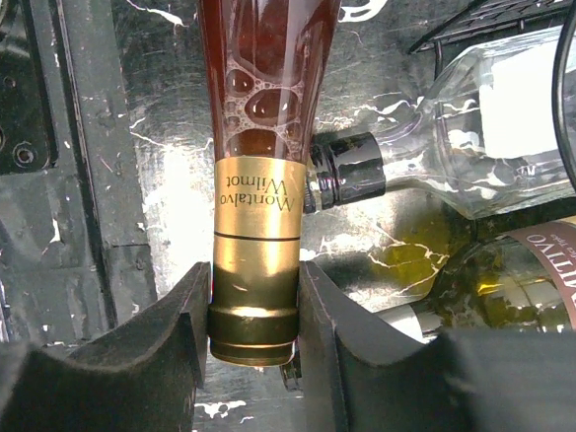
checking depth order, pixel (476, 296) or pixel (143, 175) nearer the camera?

Pixel (476, 296)

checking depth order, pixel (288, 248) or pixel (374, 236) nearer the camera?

Pixel (288, 248)

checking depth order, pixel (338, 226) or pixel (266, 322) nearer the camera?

Pixel (266, 322)

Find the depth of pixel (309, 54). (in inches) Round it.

Roughly 5 inches

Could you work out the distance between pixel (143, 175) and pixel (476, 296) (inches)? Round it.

Roughly 7 inches

